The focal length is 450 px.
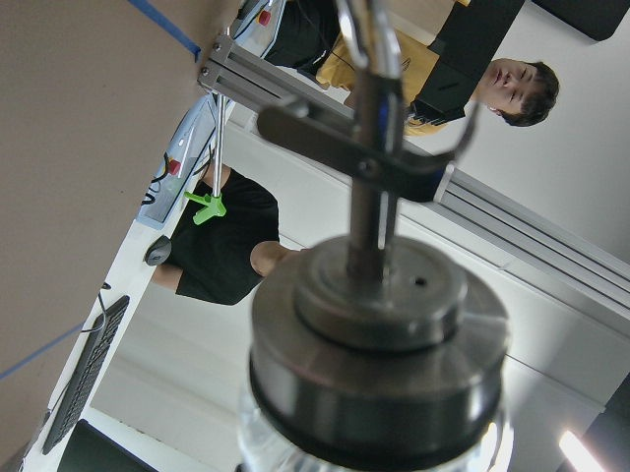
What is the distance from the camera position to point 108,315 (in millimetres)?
1075

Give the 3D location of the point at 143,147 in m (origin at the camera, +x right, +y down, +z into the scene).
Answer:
(-0.201, -0.102, 0.528)

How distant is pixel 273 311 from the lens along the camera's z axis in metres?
0.17

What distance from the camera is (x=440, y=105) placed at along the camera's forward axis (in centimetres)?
120.5

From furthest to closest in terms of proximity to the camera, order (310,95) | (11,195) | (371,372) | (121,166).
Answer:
(310,95) > (121,166) > (11,195) > (371,372)

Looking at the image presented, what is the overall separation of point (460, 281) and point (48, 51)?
29.8 cm

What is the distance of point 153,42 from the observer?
1.393 feet

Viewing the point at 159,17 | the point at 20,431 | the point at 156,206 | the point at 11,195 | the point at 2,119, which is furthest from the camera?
the point at 156,206

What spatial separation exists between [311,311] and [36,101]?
0.898ft

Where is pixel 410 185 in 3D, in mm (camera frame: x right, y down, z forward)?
(32, -17, 155)

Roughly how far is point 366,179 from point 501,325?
0.246 ft

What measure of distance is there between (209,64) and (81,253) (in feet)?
0.89

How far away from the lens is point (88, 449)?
755 millimetres

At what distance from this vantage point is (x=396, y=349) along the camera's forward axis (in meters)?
0.15

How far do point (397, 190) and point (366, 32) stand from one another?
0.05m

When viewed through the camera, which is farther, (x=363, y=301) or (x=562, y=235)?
(x=562, y=235)

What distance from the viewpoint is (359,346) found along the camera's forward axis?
0.492 ft

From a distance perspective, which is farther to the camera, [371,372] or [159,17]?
[159,17]

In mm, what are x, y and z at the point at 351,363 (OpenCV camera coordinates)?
(12, 42, 147)

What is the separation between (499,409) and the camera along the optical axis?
6.89 inches

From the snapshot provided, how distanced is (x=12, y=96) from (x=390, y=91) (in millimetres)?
263

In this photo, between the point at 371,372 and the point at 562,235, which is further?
the point at 562,235

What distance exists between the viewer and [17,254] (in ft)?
1.27
